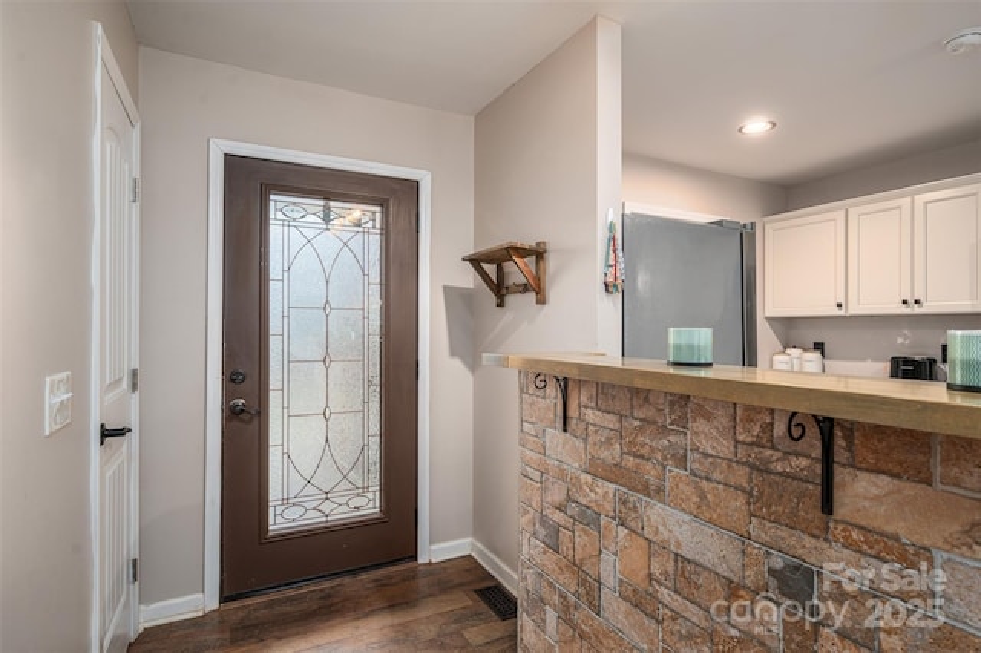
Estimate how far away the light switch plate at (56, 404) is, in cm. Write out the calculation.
Opposite edges: (59, 373), (57, 431)
Actual size: about 14.3 cm
Size in pixels = sqrt((59 - 57)^2 + (431 - 373)^2) = 58 px
Focal length: about 510 px
Depth = focal length * actual size / size in pixels = 510 * 14.3 / 58 = 125.7 cm
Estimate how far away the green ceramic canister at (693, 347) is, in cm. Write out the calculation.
Opposite edges: (667, 347), (713, 347)
Actual size: about 11.4 cm
Size in pixels = 713 - 667 = 46 px
Depth = focal length * actual size / size in pixels = 510 * 11.4 / 46 = 126.4 cm
